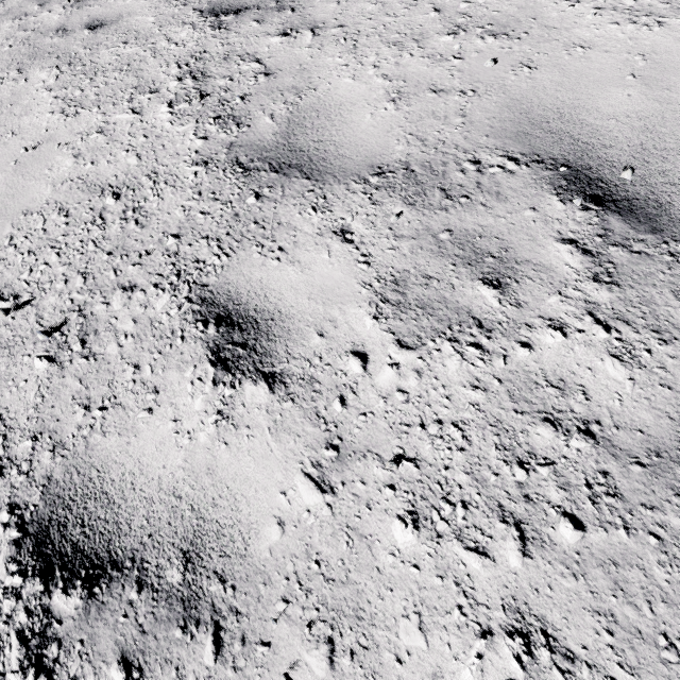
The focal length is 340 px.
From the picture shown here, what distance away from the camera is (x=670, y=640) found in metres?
1.00

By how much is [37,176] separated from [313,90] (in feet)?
6.62

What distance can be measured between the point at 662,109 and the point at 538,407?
6.22ft

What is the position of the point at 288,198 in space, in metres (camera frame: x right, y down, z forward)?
(-0.30, -0.82, 1.96)

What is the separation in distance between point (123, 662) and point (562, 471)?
1654 millimetres

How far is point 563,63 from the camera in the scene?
2121 millimetres

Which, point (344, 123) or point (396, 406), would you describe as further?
point (344, 123)

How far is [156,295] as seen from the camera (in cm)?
180

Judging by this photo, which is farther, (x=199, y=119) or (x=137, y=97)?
(x=137, y=97)

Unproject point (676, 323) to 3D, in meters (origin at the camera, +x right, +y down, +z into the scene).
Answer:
(1.36, -0.07, 1.38)

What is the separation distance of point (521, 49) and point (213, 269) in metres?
2.45

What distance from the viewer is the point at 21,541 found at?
1.36 metres

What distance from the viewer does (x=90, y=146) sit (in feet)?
8.03

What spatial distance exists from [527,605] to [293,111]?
2.82 meters

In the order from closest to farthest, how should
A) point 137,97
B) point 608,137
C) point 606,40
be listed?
point 608,137
point 606,40
point 137,97

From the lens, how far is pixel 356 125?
2.14 meters

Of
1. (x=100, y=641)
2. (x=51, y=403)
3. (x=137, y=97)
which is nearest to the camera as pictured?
(x=100, y=641)

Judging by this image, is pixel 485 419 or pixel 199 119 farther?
pixel 199 119

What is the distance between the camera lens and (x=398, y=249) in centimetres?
171

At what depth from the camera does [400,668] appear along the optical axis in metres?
1.06

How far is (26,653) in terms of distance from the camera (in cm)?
120

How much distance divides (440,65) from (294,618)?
10.2ft

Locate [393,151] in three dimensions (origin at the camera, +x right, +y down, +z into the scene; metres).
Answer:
(0.32, -1.11, 2.00)
